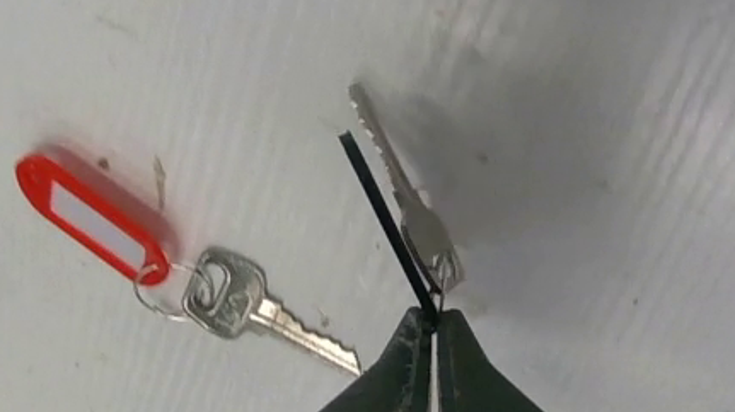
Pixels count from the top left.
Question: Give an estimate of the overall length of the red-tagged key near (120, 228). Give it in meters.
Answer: about 0.046 m

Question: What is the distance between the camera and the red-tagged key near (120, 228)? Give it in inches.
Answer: about 6.7 in

